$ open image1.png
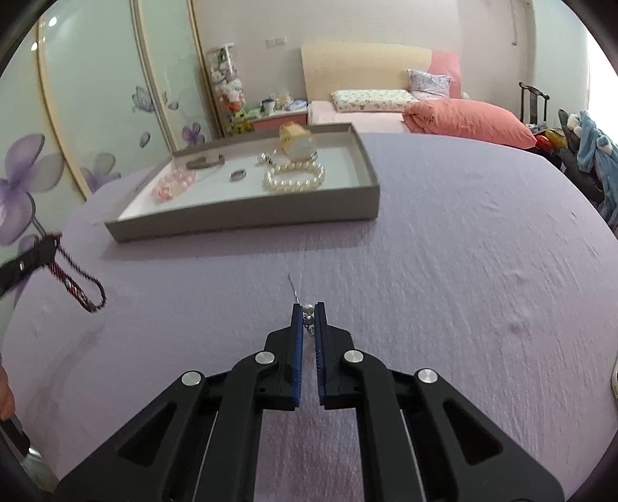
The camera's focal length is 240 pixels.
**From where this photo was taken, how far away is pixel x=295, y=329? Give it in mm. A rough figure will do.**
90

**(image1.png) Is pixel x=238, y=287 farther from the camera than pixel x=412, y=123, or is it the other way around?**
pixel x=412, y=123

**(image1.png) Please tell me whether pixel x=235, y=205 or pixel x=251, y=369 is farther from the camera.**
pixel x=235, y=205

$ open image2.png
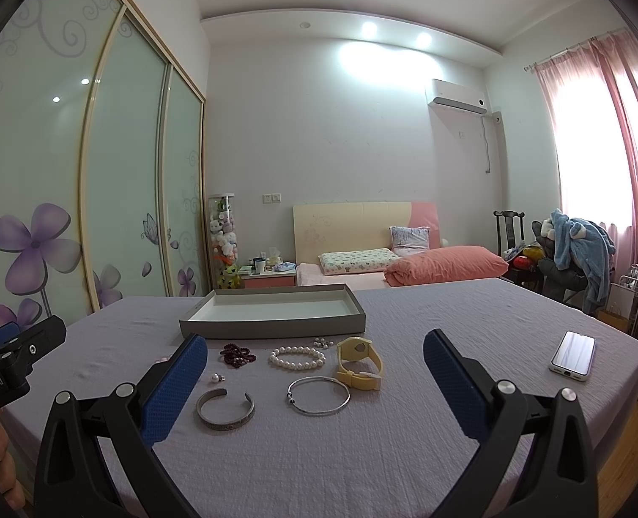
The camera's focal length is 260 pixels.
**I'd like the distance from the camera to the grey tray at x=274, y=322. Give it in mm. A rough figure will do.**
412

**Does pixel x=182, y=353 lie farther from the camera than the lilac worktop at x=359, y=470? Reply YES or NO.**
NO.

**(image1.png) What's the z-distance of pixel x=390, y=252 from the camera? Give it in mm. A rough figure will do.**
183

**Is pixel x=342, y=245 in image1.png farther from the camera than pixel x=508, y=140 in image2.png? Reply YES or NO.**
NO.

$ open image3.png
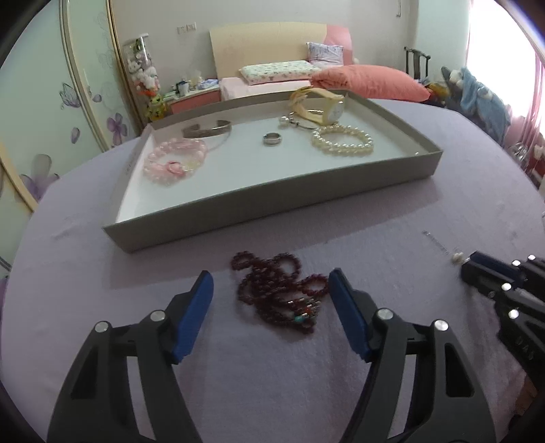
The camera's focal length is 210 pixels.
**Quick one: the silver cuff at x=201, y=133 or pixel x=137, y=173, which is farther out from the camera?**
silver cuff at x=201, y=133

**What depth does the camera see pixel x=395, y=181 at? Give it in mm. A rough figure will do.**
171

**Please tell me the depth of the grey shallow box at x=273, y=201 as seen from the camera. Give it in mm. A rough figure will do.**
149

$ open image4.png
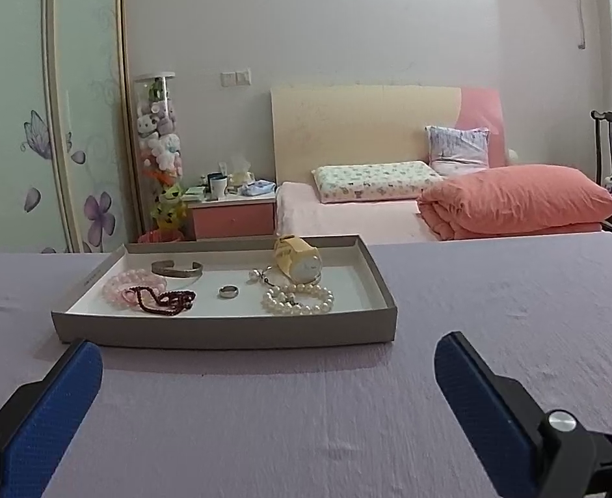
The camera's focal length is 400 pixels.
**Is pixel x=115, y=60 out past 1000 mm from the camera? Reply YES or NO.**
YES.

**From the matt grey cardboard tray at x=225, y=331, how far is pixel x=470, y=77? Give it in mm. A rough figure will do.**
2547

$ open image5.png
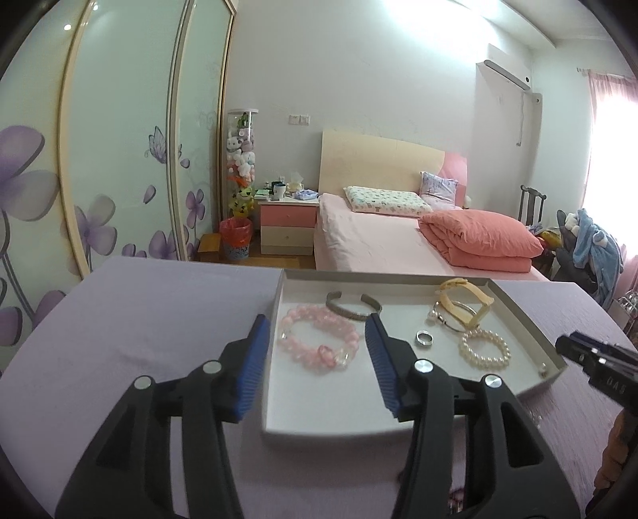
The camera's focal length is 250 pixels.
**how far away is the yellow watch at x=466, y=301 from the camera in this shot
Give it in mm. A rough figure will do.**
317

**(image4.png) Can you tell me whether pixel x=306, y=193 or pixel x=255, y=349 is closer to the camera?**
pixel x=255, y=349

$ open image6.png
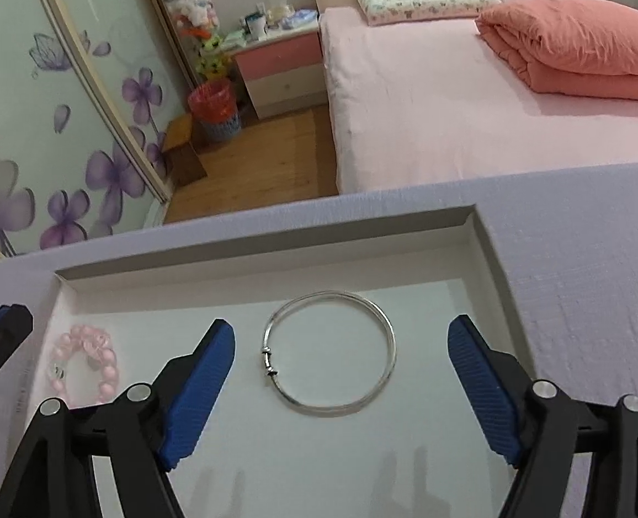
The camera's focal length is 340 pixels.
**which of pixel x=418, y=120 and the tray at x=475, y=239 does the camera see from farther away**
pixel x=418, y=120

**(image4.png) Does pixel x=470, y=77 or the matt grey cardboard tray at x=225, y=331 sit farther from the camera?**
pixel x=470, y=77

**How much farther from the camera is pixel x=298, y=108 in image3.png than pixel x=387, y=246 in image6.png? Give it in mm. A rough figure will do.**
81

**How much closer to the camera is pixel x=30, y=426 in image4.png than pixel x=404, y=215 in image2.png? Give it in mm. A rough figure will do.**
2450

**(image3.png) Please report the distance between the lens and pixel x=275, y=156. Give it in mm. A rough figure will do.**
213

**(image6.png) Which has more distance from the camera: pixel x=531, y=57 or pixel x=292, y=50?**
pixel x=292, y=50

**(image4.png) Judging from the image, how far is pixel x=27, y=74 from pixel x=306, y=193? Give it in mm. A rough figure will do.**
1492

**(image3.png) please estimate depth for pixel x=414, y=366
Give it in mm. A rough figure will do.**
82

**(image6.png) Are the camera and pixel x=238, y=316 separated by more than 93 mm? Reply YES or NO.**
YES.

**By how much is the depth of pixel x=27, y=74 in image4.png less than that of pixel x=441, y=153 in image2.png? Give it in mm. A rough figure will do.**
1368

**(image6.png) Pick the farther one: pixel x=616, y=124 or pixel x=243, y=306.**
pixel x=616, y=124

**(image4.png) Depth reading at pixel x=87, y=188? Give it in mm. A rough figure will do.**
1694

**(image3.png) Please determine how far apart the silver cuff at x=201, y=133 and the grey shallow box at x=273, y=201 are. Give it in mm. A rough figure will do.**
148

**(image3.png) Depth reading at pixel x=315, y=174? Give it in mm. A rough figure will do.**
139

